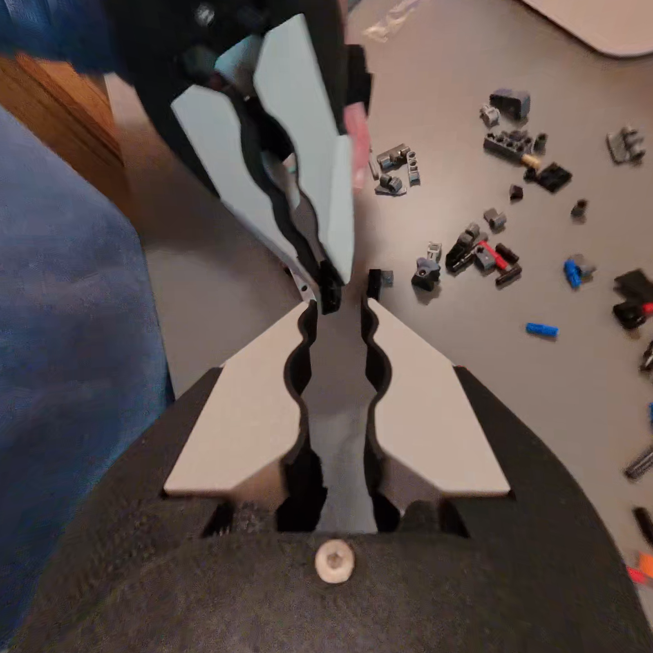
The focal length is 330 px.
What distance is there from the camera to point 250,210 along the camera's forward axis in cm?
15.4

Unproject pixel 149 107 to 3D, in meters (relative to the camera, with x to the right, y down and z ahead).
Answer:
(-0.075, -0.093, 0.148)

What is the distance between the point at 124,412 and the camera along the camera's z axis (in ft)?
0.69

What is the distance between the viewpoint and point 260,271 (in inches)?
10.34

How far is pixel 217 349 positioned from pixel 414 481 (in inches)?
8.22

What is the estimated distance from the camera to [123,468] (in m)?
0.07

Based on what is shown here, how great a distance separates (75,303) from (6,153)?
8.7 cm

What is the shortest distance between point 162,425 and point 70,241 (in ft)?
0.61

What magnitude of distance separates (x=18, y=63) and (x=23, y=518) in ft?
2.35

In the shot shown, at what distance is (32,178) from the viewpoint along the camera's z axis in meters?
0.20

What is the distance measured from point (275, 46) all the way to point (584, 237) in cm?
20.0

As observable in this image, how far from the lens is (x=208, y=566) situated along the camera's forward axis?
48 mm

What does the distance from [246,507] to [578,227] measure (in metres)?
0.24

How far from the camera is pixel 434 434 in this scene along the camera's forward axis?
7.3 cm

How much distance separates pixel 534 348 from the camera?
7.36 inches

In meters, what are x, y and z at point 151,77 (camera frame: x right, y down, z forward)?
(-0.071, -0.103, 0.142)

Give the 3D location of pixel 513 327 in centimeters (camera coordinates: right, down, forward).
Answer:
(11.5, 0.2, 19.4)

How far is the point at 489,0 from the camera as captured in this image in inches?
11.43
